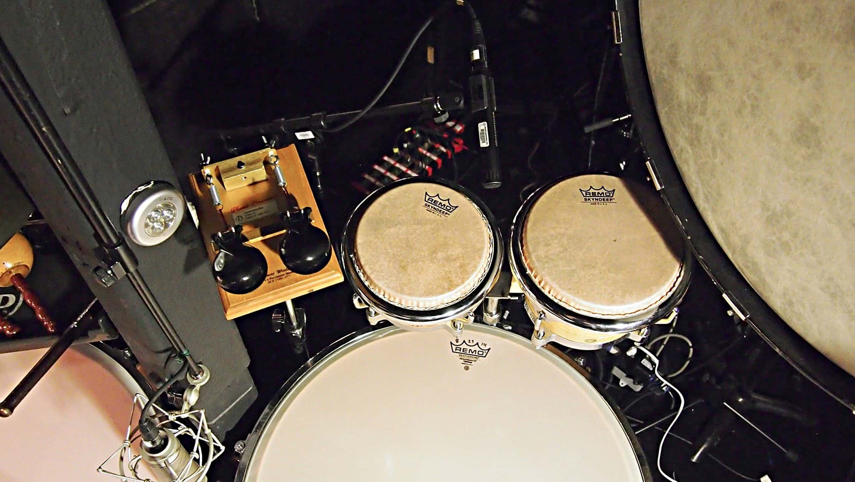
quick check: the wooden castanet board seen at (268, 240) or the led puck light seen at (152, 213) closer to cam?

the led puck light

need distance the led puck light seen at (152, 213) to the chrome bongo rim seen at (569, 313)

47.3 centimetres

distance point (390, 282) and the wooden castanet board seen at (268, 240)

24.4 centimetres

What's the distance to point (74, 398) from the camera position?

102.8 centimetres

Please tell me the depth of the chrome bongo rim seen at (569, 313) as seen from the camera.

90.7 centimetres

